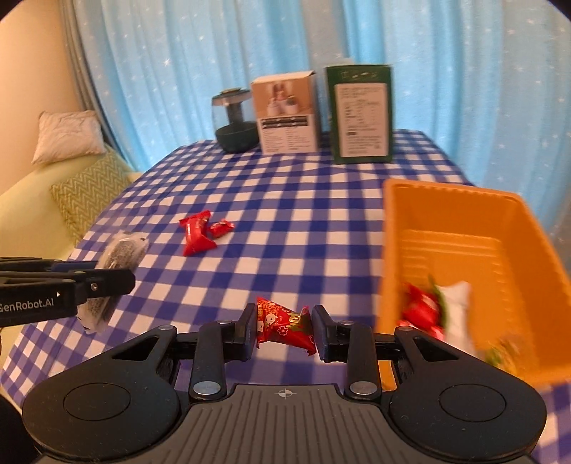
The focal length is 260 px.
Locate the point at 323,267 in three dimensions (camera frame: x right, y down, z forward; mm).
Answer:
(47, 26, 317)

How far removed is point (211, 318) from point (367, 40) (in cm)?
84.0

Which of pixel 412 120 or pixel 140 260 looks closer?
pixel 140 260

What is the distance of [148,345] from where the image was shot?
0.076m

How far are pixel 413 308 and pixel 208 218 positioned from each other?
0.306m

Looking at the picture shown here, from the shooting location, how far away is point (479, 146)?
621mm

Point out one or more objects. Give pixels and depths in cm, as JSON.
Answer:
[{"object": "orange plastic tray", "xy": [460, 211], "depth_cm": 30.1}, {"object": "red printed candy wrapper", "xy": [284, 327], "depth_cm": 13.0}]

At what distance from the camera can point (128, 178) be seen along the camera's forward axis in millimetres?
1233

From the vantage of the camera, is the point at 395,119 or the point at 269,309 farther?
the point at 395,119

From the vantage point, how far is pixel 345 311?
0.265 metres

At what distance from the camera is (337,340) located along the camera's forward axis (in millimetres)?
93

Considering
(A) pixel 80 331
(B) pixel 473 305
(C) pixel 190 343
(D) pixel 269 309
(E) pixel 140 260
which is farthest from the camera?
(A) pixel 80 331

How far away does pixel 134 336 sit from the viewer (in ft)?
0.894

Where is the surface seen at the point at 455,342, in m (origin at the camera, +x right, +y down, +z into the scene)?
(0.150, 0.084, 0.186)

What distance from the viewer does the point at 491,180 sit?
2.151ft

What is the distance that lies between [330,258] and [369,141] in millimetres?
290

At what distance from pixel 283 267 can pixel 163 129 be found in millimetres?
1154

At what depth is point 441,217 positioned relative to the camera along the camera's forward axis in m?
0.315
